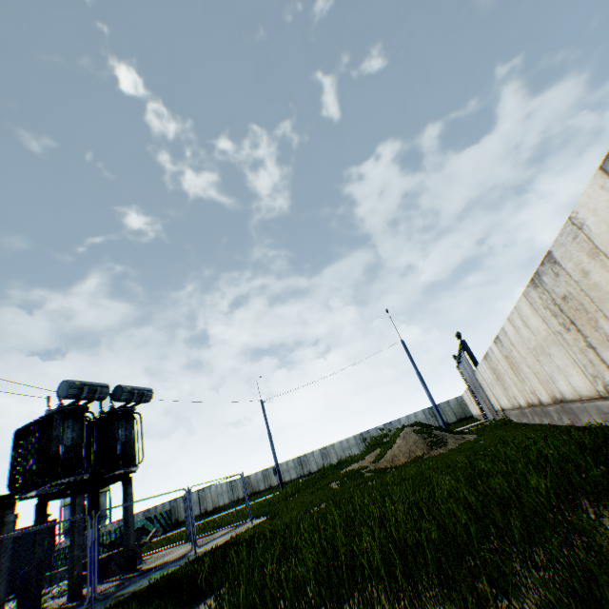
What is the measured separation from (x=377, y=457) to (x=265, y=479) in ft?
128

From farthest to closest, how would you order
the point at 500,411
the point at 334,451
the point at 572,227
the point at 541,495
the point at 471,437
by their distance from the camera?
the point at 334,451, the point at 500,411, the point at 471,437, the point at 572,227, the point at 541,495

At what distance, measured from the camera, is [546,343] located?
27.5ft

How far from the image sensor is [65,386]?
1268 centimetres

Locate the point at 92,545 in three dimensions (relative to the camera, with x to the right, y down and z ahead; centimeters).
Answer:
(-580, 661, 834)

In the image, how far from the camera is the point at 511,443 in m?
8.41

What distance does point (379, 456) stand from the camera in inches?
712

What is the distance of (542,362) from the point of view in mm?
9297

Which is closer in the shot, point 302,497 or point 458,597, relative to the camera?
point 458,597

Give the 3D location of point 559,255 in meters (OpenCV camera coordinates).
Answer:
(4.98, -0.96, 5.95)

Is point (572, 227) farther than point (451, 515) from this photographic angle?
Yes

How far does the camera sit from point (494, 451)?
26.7 feet

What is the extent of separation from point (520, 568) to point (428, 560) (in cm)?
91

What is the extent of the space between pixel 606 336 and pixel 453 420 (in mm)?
42267

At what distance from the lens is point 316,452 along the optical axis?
158 ft

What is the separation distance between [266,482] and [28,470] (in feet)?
147

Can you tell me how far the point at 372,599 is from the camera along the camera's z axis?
313 cm

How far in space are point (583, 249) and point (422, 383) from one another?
19.1 metres

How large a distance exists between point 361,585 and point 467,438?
1703cm

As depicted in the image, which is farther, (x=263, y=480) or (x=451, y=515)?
(x=263, y=480)

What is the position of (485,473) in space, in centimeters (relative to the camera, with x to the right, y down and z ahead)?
(370, 345, 622)

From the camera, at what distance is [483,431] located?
57.8ft

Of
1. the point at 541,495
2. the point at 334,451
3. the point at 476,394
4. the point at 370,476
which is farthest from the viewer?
the point at 334,451
